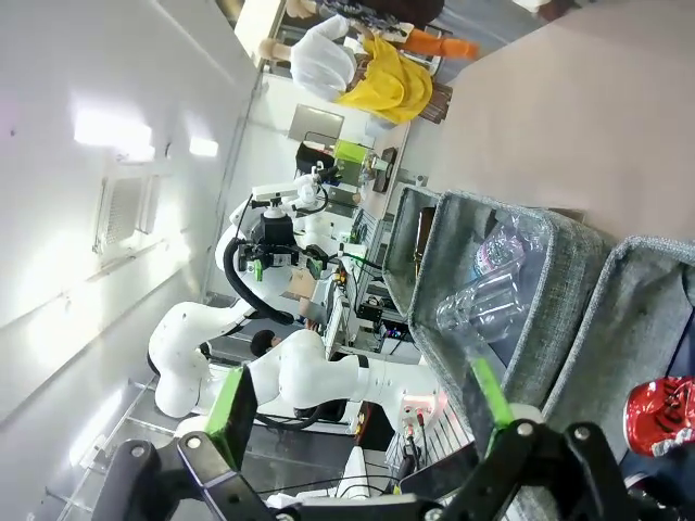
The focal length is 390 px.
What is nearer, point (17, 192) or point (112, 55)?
point (17, 192)

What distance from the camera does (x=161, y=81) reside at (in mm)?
2632

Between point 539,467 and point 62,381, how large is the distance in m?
3.007

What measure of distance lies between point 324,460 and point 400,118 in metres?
2.938

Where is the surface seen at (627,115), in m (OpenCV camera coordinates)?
(0.294, -0.161, 0.320)

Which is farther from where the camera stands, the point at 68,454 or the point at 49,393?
the point at 68,454

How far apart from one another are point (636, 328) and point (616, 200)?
0.148 m

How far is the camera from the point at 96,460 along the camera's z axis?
521mm

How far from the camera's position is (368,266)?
2.343m

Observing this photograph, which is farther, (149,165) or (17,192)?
(149,165)

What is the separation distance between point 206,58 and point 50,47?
2167 mm

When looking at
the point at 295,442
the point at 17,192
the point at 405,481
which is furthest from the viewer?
the point at 295,442

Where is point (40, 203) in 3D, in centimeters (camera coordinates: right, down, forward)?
(-167.7, -35.3, 167.0)

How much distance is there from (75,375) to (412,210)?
2.735 metres

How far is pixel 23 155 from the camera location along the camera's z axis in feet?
4.714

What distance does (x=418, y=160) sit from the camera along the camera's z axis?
2.224 metres

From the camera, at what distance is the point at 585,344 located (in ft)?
0.798

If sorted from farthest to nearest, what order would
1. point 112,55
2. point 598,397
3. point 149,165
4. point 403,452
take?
point 149,165 > point 112,55 > point 403,452 > point 598,397

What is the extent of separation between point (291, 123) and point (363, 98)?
314.9 cm

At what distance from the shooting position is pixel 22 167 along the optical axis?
4.768 feet

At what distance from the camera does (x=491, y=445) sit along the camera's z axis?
9.9cm

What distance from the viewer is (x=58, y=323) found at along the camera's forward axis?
201.0 cm

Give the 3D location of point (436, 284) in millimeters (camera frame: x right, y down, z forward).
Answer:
(134, 26, 594)
